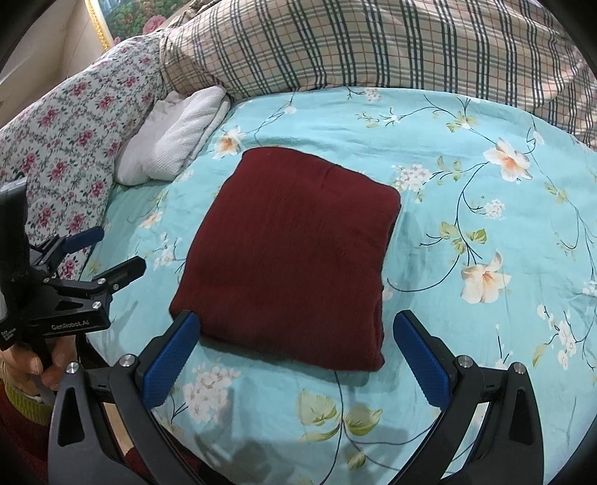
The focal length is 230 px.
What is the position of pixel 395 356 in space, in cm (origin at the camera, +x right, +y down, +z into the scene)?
(9.3, 10.5, 18.3)

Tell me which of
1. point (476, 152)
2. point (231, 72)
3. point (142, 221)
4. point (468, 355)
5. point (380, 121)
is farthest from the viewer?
point (231, 72)

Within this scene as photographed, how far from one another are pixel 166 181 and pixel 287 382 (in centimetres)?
52.5

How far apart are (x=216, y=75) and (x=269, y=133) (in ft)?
0.982

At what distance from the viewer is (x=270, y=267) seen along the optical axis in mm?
211

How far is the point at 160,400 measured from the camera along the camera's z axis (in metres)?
0.065

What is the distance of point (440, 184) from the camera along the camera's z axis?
29.2cm

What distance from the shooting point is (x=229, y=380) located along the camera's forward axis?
0.205 meters

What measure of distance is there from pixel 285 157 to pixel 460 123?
35.1 centimetres

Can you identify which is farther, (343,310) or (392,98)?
(392,98)

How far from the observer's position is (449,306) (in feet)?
0.611

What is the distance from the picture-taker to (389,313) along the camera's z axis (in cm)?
21.5

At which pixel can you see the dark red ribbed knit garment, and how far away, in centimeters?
[295, 257], 21.0 centimeters

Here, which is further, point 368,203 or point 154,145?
point 154,145

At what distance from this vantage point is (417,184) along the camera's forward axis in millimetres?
307

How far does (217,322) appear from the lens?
7.89 inches

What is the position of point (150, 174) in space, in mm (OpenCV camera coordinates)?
(-374, -182, 480)

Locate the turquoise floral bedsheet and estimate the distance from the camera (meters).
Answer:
[466,209], 0.246 meters

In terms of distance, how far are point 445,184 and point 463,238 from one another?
10.8cm
